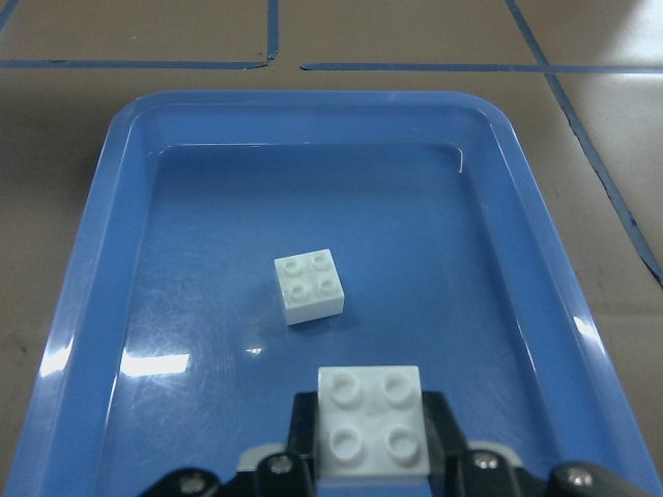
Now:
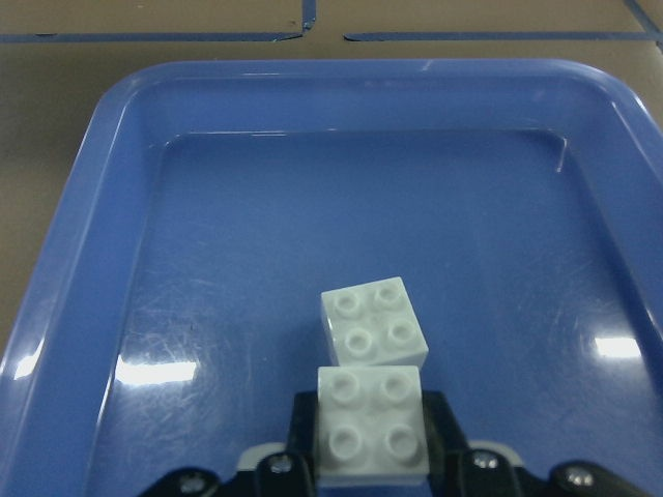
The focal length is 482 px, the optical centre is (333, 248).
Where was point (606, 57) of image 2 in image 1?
[504, 86]
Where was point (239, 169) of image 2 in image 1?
[217, 173]
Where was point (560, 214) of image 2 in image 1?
[452, 207]
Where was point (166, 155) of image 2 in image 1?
[161, 162]
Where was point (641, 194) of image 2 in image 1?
[503, 193]
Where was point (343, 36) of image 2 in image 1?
[300, 66]
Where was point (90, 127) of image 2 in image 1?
[107, 142]
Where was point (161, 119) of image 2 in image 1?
[157, 134]
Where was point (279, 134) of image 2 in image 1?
[247, 146]
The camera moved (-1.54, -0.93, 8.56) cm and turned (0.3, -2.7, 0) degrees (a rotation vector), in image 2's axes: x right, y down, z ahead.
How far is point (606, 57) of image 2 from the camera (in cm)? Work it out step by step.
In image 1: (504, 86)
Lens distortion: small
With the camera's turn undone = (504, 86) rotated by (-0.3, 2.7, 0) degrees = (530, 86)
Shift in x = 530 - 606 = -76 px
Pixels from centre = 530 - 333 = 197 px
Depth = (focal length * move right - pixels from centre * move ahead) / shift = (482 * (-1.54) - 197 * 8.56) / (-76) = (-742.28 - 1686.32) / (-76) = -2428.6 / (-76) = 32.0 cm
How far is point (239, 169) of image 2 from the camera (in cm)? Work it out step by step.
In image 1: (217, 173)
Lens distortion: small
With the camera's turn undone = (217, 173) rotated by (-0.3, 2.7, 0) degrees = (241, 176)
Shift in y = 176 - 169 = 7 px, too small to triangulate
Depth ~ 24.7 cm
